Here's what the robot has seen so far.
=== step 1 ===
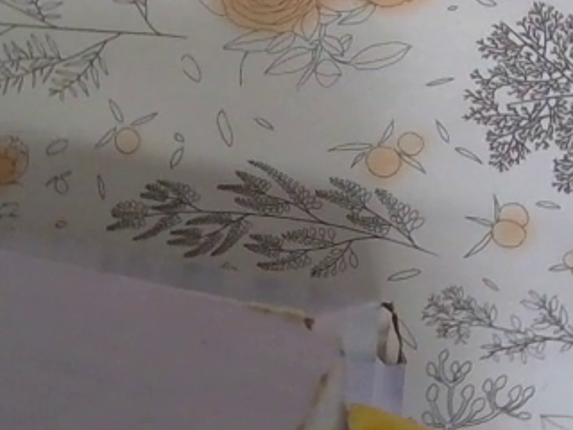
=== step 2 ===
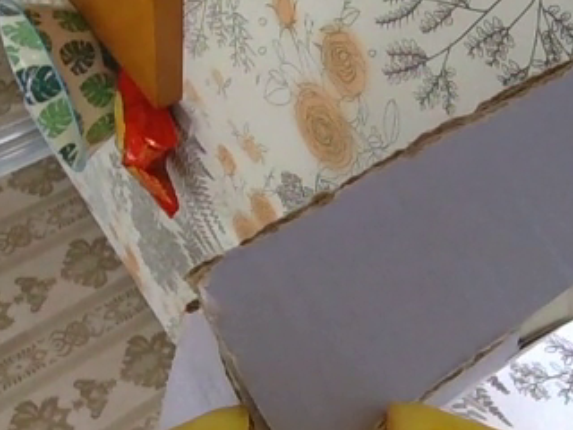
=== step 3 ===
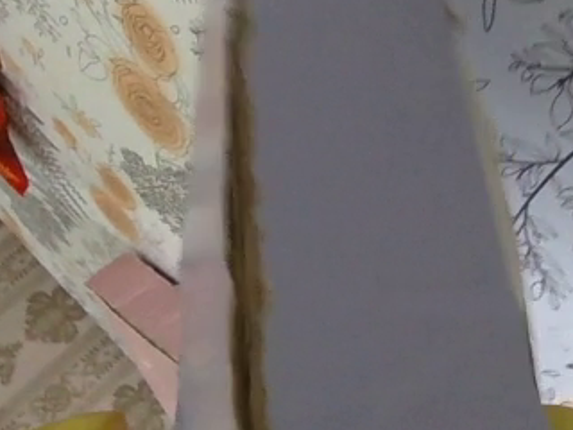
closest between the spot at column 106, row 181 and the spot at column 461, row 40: spot at column 461, row 40
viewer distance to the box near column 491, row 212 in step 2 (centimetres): 10.3
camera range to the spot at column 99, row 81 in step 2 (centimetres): 44.1
